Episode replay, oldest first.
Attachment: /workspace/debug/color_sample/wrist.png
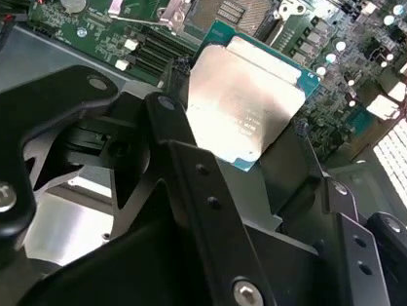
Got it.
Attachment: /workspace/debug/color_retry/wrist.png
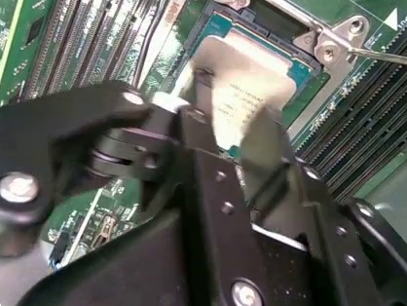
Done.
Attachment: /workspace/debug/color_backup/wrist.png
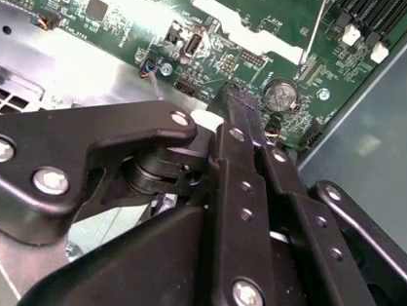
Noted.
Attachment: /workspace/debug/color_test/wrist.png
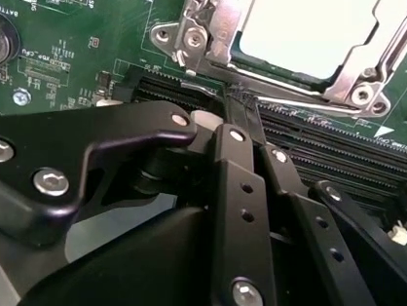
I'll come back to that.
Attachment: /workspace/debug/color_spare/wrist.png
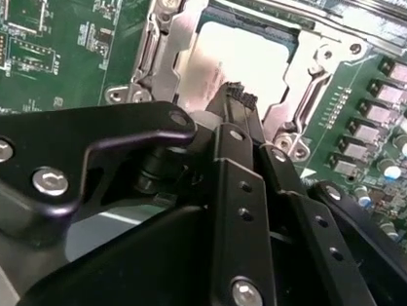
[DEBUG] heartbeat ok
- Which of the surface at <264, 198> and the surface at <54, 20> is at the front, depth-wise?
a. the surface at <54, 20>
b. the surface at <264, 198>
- b.
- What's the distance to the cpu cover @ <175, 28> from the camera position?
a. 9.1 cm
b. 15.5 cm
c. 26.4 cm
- b.
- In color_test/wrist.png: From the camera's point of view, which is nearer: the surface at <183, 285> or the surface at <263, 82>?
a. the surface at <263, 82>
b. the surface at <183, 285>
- b.
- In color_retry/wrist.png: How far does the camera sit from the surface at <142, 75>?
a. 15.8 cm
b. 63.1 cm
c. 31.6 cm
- a.
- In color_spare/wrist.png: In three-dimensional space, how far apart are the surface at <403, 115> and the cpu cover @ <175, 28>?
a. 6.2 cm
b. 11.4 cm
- b.
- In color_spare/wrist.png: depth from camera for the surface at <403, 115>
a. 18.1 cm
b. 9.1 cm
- a.
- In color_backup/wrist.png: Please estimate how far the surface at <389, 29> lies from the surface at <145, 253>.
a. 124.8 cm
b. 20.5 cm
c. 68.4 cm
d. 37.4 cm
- b.
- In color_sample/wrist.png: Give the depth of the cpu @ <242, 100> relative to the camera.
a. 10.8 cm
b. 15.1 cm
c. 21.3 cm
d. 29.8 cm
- b.
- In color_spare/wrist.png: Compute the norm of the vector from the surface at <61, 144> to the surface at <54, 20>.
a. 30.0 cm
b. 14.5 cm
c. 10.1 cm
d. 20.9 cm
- c.
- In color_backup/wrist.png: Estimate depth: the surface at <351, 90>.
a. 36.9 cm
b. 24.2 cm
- b.
